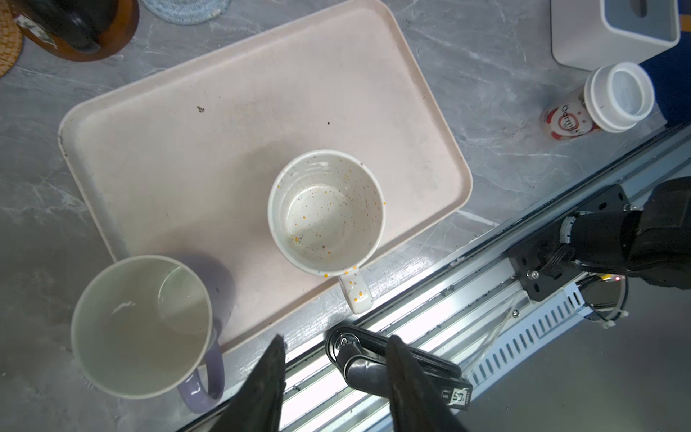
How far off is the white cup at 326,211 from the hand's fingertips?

0.182 m away.

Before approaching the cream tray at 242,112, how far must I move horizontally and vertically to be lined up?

0.102 m left and 0.059 m up to line up with the cream tray.

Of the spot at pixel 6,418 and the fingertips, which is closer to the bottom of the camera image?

The spot at pixel 6,418 is closer to the bottom edge than the fingertips.

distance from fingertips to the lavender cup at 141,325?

Looks like 0.208 m.

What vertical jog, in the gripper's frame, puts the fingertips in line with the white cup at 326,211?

The up/down offset of the white cup at 326,211 from the tool axis, in the end effector's frame, is 0.032 m down.

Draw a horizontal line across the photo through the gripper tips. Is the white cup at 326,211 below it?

No.

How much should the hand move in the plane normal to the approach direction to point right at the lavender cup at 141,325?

Aligning the claw with the lavender cup at 141,325 in the end effector's frame takes 0.167 m left and 0.089 m down.

